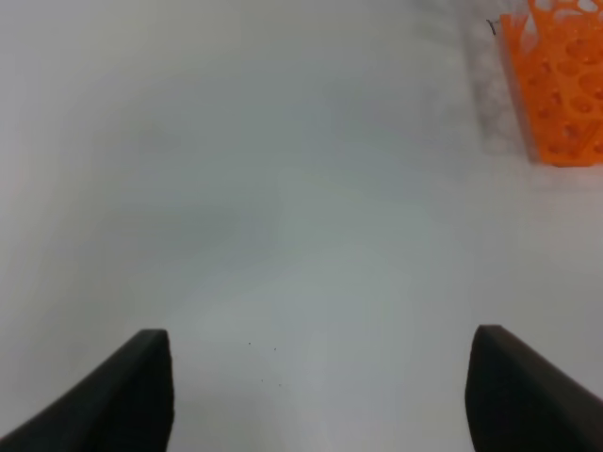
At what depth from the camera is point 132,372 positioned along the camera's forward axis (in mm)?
99

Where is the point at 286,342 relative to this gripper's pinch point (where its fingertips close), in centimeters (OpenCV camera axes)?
(-1.6, 4.2, 24.1)

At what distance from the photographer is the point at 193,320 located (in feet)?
1.214

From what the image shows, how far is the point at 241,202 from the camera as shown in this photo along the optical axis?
1.332 ft

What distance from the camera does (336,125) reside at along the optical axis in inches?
17.14

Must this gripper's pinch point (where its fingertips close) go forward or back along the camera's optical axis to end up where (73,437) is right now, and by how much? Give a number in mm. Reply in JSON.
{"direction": "back", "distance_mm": 43}

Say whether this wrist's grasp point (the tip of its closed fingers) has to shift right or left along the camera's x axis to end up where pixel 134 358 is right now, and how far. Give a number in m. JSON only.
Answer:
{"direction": "left", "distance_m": 0.035}

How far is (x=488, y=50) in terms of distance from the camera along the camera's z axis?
473 mm

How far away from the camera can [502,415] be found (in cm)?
10.6

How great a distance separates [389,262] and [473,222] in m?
0.068

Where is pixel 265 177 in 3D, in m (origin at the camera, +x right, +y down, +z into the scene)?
(-0.030, -0.038, 0.415)

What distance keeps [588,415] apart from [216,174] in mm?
353

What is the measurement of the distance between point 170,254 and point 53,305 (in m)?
0.080

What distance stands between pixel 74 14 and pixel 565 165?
1.336 feet

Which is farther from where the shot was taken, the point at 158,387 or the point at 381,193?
the point at 381,193

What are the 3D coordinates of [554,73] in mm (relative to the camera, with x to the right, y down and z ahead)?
(167, -105, 388)

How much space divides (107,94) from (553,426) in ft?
1.396

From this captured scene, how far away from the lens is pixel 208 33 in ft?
1.546

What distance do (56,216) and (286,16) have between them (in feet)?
0.805

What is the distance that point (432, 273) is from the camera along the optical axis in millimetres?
387

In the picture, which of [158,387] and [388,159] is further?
[388,159]

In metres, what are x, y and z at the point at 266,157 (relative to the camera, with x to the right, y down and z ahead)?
(-0.030, -0.053, 0.422)

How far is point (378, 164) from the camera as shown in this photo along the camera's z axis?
422 millimetres

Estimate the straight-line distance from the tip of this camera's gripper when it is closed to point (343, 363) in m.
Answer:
0.243

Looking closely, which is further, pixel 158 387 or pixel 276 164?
pixel 276 164
